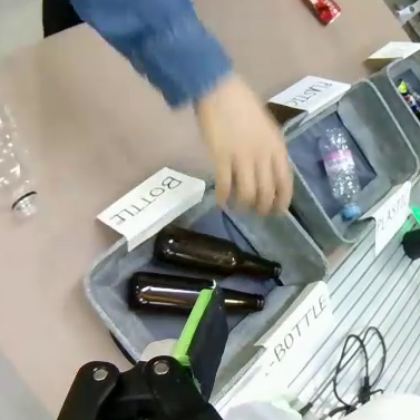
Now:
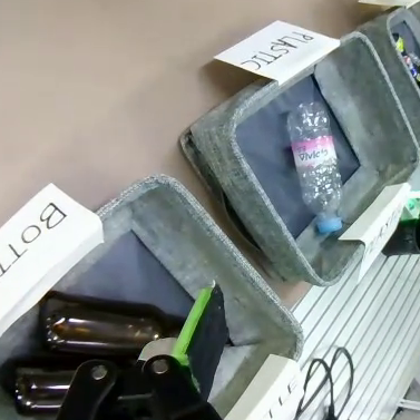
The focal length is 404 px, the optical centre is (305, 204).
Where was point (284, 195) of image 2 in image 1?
[319, 192]
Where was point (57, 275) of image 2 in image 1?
[171, 217]
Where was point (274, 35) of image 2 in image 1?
[306, 84]
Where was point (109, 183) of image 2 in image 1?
[203, 176]
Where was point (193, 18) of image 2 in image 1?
[251, 75]
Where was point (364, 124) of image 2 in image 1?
[377, 145]
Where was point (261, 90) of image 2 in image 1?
[297, 116]
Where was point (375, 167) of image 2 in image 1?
[388, 176]
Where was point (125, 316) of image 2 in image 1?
[214, 248]
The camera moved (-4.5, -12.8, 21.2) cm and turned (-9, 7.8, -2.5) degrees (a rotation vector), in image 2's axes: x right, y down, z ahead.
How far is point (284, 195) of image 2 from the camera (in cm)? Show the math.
Match in image 1: (319, 192)
Lens distortion: small
Without the rotation = (319, 192) rotated by (9, -7.8, 2.5) degrees = (265, 127)
Disparity in y = 127 - 195 = -68 px
Pixels from centre = 127 - 204 = -77 px
Depth = (focal length * move down - pixels from centre * move ahead) / disparity = (404 * (-12.8) - (-77) * 21.2) / (-68) = (-5171.2 - (-1632.4)) / (-68) = -3538.8 / (-68) = 52.0 cm
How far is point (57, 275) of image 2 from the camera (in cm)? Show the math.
Match in image 1: (171, 217)
Lens distortion: too large to triangulate
Depth by eye: about 27.2 cm
